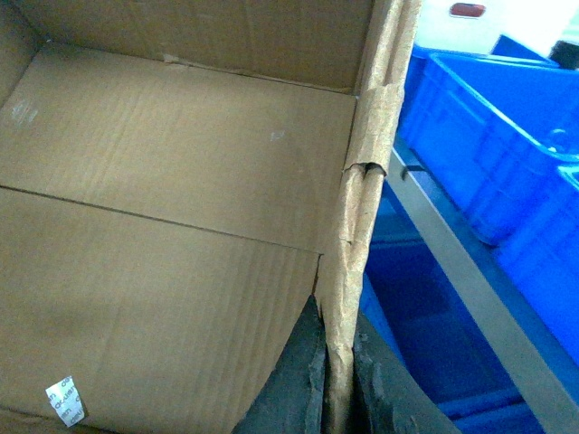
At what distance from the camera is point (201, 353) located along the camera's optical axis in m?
0.25

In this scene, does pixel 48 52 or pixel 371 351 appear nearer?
pixel 371 351

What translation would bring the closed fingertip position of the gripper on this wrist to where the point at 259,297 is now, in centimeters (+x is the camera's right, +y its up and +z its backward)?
(-3.5, -3.0, -16.2)

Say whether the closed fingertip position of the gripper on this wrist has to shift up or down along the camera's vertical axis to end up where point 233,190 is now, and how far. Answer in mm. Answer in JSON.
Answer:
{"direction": "up", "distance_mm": 50}

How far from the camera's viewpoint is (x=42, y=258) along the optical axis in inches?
10.64

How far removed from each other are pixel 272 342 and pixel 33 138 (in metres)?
0.26

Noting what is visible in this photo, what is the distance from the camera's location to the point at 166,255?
0.27 meters

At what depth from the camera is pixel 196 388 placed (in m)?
0.24

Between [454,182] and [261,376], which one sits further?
[454,182]

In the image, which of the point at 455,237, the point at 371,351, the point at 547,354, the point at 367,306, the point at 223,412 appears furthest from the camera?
the point at 367,306

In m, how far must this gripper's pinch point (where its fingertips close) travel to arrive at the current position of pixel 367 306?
0.87

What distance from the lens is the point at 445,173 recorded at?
63.9 centimetres

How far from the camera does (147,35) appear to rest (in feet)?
1.02

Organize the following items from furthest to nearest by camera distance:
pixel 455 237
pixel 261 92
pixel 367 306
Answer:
pixel 367 306
pixel 455 237
pixel 261 92

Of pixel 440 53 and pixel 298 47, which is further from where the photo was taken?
pixel 440 53

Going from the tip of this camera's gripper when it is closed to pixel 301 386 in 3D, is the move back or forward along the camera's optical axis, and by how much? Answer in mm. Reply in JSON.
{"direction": "back", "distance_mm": 33}

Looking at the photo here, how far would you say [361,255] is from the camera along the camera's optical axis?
0.262 feet

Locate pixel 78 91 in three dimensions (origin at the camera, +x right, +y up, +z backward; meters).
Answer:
(-0.192, 0.118, -0.322)

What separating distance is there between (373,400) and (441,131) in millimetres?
654

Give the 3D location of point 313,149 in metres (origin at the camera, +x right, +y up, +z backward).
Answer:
(0.016, 0.063, -0.309)

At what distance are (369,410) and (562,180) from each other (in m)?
0.47

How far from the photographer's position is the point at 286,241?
11.00 inches

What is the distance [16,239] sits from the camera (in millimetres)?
275

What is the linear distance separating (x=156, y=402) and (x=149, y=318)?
0.06 metres

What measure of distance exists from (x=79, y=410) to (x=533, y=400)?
476 millimetres

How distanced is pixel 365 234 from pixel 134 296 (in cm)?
22.5

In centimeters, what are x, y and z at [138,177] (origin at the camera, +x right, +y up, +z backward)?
(-12.7, 3.8, -29.6)
